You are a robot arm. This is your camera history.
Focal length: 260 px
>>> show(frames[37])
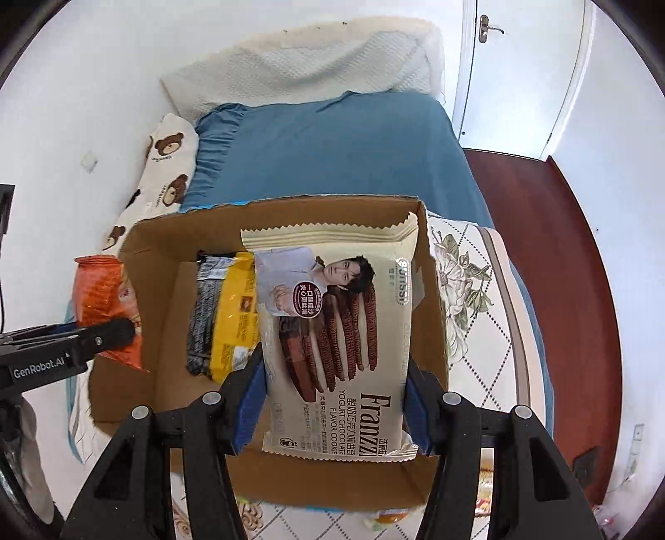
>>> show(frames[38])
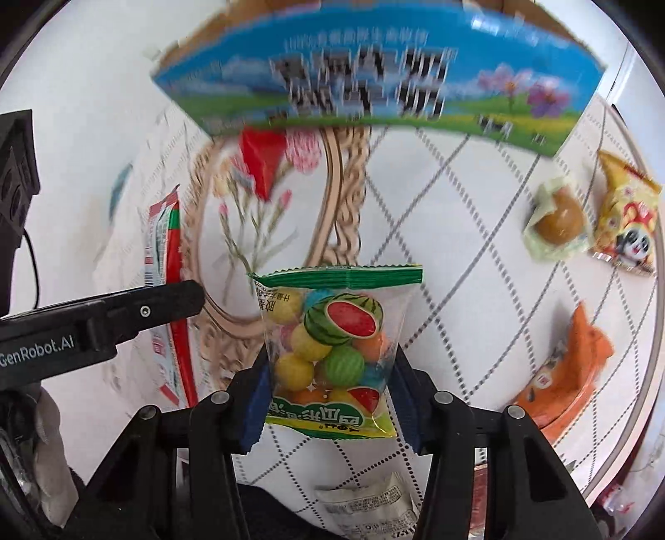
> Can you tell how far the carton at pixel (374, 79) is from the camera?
around 14.3 cm
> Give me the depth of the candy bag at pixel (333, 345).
around 9.1 cm
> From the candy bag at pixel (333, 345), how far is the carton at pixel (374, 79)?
around 18.3 cm
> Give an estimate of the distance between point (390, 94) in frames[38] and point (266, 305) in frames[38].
around 17.9 cm
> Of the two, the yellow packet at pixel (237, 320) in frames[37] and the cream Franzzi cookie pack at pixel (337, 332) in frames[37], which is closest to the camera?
the cream Franzzi cookie pack
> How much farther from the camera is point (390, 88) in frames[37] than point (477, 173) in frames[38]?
91.8 cm
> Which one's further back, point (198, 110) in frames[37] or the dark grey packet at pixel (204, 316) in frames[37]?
point (198, 110) in frames[37]
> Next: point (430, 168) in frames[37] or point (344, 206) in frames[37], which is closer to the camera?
point (344, 206) in frames[37]
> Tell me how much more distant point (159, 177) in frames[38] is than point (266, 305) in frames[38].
around 18.0 cm
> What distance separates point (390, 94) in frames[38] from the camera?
around 15.5 cm
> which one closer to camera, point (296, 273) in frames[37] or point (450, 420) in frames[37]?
point (450, 420) in frames[37]
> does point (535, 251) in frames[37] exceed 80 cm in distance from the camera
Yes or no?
yes
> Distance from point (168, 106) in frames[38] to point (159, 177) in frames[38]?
around 20.9 cm
